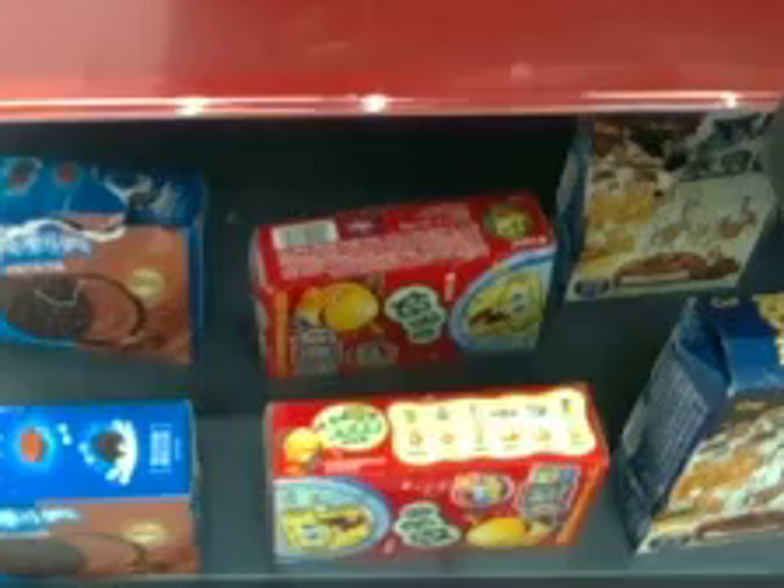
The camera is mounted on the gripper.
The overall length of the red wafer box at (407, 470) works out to 0.134m.
